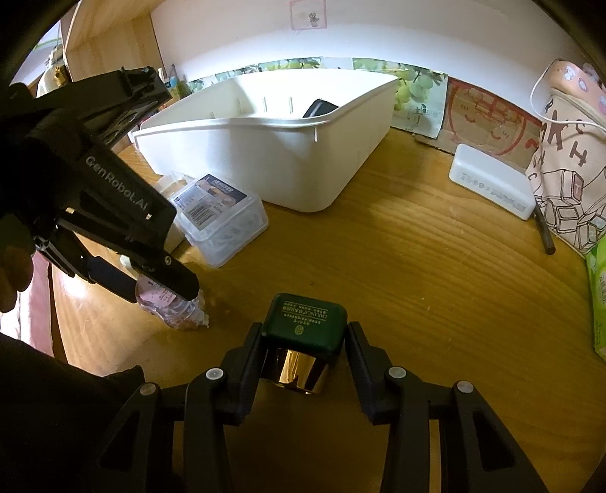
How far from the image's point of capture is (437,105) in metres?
0.250

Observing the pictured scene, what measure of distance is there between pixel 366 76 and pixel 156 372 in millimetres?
399

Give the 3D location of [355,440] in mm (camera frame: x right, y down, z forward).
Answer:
(26, 91, 97)

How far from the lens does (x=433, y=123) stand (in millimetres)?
277

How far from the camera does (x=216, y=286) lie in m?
0.160

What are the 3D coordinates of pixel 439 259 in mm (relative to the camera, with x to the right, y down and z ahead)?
(99, -6, 155)

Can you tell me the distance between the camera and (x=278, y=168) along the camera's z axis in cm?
15.6

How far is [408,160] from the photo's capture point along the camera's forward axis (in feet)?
0.760

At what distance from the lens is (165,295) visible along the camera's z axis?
0.126 metres

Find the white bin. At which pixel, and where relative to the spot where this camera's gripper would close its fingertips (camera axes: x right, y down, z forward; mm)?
[265, 151], offset (-30, -117, 18)

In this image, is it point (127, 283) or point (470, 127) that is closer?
point (127, 283)

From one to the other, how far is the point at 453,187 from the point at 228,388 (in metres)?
0.257

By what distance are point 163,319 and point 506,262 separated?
0.267 meters

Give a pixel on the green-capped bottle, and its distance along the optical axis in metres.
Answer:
(305, 322), 0.099 metres

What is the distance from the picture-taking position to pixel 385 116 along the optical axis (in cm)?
22.5

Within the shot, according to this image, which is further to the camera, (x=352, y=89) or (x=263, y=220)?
(x=352, y=89)

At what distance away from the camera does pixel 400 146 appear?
0.830 ft

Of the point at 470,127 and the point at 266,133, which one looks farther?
the point at 470,127

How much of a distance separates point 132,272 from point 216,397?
13.5cm
